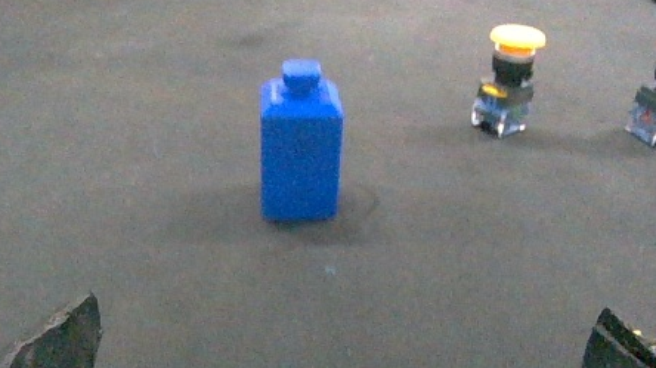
The blue bin lies at roughly 335 mm from the camera.
For the blue bin, the width is 45 mm.
The physical length of the blue bin comes to roughly 95 mm.
